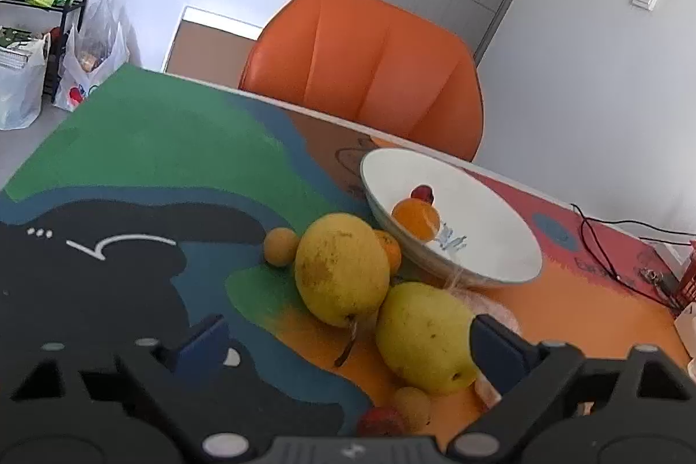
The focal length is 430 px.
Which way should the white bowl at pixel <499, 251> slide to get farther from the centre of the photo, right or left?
right
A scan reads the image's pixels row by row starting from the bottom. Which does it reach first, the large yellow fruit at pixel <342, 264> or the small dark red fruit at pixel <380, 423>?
the small dark red fruit
